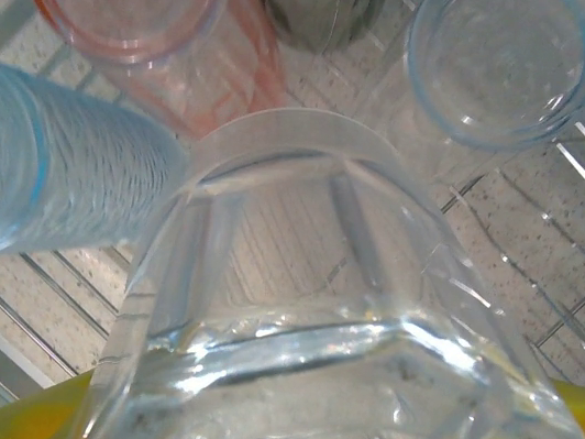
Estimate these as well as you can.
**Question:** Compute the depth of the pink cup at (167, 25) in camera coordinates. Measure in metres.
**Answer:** 0.134

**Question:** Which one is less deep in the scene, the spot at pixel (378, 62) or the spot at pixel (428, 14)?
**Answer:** spot at pixel (428, 14)

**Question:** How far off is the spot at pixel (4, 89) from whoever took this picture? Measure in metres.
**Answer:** 0.136

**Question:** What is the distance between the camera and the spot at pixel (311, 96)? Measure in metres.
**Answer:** 0.293

